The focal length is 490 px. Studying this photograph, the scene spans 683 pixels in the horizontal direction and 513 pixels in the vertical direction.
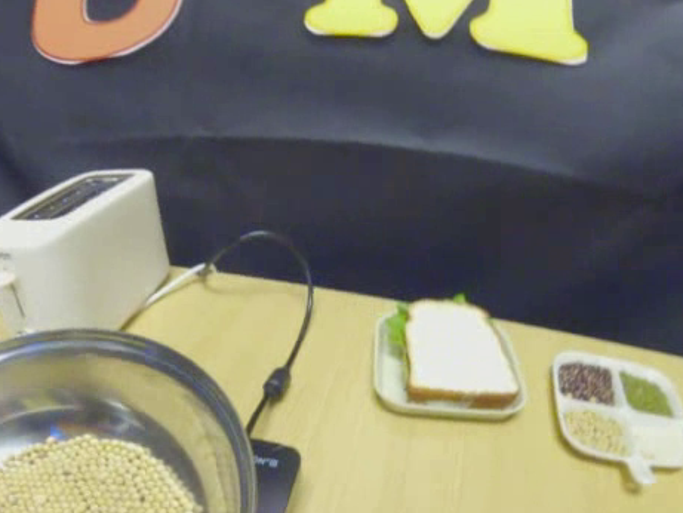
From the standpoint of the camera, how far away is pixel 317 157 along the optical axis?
62.8 centimetres

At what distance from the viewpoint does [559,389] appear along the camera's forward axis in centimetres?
43.0

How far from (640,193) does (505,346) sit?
0.33 metres

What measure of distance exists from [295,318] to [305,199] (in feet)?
0.68

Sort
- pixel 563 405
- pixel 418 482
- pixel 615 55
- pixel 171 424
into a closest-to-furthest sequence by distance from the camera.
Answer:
pixel 171 424 → pixel 418 482 → pixel 563 405 → pixel 615 55

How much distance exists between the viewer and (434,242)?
2.158 ft

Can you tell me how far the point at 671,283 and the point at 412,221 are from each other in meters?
0.42

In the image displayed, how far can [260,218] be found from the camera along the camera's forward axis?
676mm

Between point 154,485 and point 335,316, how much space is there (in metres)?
0.35

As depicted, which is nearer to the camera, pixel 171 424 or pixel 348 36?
pixel 171 424

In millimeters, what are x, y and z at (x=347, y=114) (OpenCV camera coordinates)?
(8, -213, 600)

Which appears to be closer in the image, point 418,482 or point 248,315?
point 418,482

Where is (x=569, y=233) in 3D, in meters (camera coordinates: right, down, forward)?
(0.317, -0.051, 0.614)

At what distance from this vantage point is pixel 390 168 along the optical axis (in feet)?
2.04

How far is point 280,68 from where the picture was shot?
578mm

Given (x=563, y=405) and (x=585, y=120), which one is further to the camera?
(x=585, y=120)

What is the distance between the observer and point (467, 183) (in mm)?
616

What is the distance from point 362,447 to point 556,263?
434mm

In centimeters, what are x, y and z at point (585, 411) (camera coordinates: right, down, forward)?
(24.4, 16.0, 39.9)

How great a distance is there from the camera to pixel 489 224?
63.4 centimetres

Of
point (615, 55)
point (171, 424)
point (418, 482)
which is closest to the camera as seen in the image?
point (171, 424)

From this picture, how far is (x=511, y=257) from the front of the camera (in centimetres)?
64.6

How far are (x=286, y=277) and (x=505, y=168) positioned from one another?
0.36 metres
